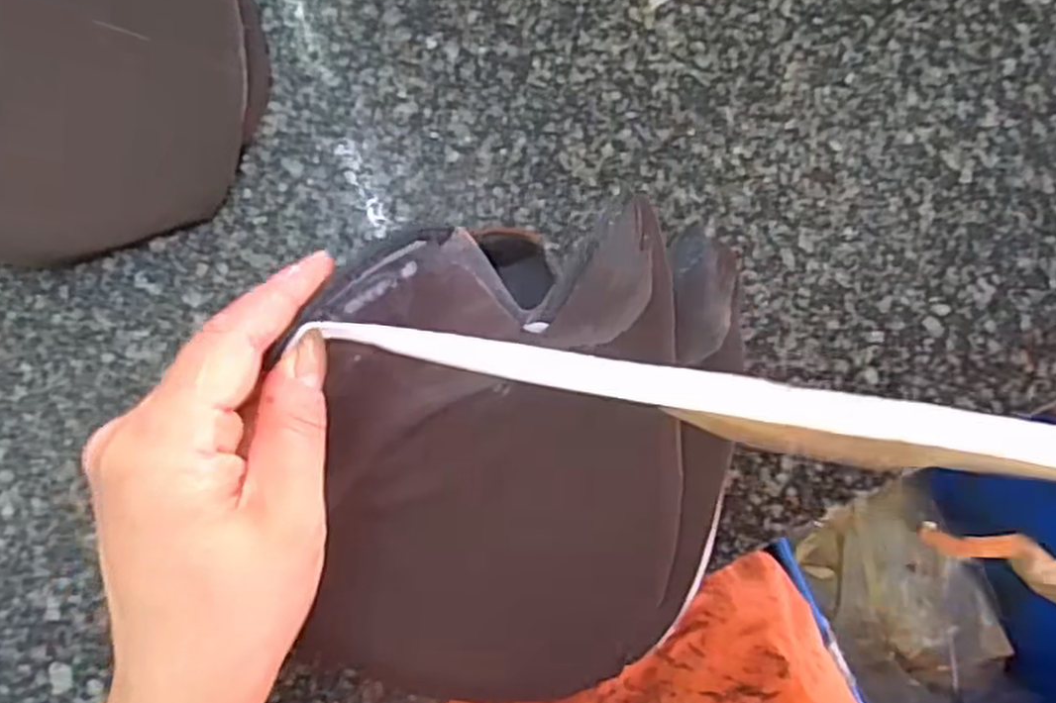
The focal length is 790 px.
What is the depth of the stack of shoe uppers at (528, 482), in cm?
29.2
